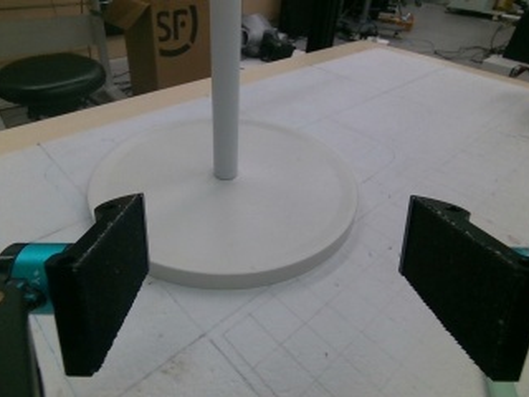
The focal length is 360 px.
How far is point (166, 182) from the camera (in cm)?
27.8
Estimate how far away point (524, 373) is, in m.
0.180
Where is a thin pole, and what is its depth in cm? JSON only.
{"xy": [225, 131], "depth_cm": 25.9}
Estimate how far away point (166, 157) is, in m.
0.307
